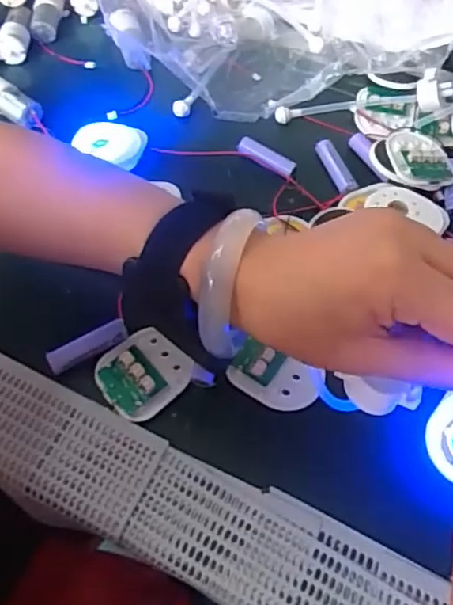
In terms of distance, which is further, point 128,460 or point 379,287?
point 128,460

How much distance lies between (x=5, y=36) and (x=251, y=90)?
0.227 metres

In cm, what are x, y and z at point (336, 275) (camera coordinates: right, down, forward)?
(4.3, -1.1, 23.0)

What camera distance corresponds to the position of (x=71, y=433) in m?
0.357

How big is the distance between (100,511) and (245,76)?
361mm

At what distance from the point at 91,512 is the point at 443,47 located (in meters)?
0.432

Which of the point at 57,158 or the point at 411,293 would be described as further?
the point at 57,158

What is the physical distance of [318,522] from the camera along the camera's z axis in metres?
0.340

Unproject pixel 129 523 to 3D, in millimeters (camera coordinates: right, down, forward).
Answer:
(-51, 114, 337)

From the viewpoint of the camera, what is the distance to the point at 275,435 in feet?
1.313

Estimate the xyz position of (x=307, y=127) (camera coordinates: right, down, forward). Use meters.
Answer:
(0.071, -0.152, 0.487)

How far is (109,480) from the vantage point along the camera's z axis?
34.5 cm

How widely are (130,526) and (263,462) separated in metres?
0.096

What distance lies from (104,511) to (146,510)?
2.2 centimetres

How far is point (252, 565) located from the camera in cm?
32.8

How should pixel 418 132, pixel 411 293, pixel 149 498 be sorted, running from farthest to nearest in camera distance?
1. pixel 418 132
2. pixel 149 498
3. pixel 411 293

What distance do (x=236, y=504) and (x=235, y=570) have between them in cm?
3.1

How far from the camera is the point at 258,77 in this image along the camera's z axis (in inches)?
19.74

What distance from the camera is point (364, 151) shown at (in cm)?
46.0

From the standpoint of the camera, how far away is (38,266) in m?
0.414

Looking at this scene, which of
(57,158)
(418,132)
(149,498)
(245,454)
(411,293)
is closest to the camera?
(411,293)

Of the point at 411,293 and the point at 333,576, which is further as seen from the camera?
the point at 333,576

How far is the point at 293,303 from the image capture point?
244 mm
